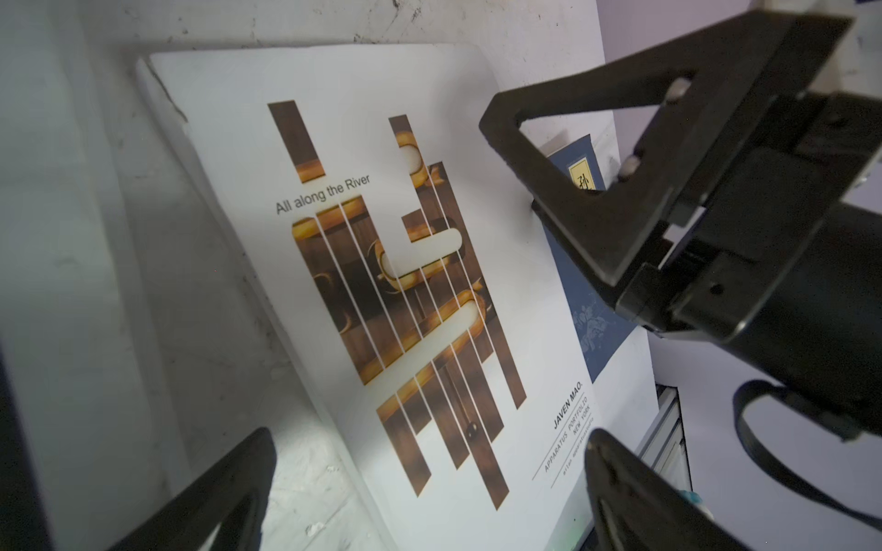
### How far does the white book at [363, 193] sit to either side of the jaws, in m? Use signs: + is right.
-0.032

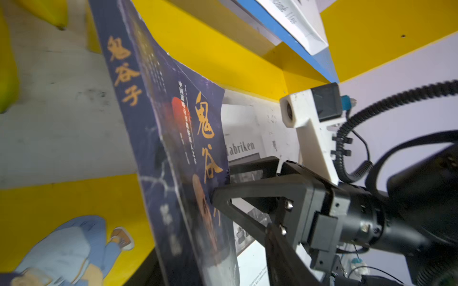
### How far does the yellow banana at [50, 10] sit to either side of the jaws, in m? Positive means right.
-0.136

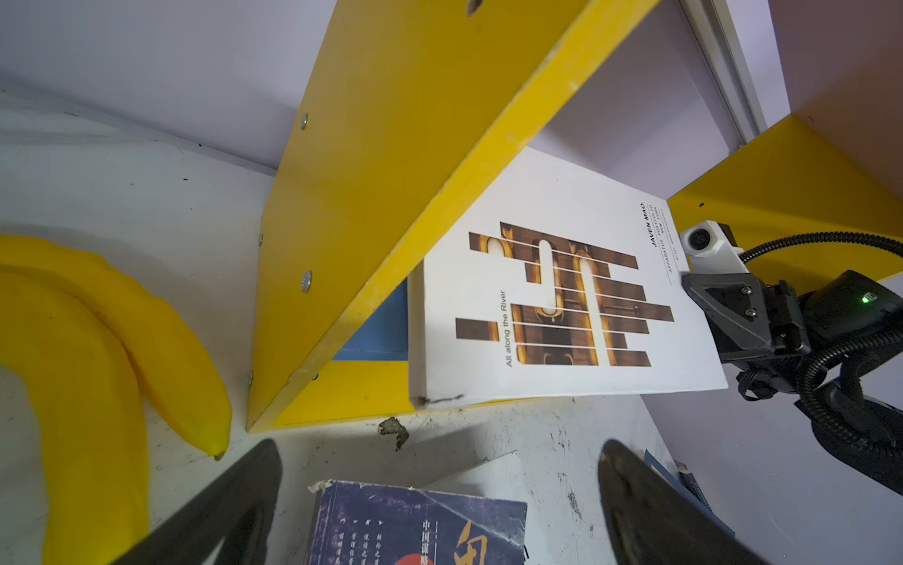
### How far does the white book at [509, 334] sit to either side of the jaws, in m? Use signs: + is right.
+0.033

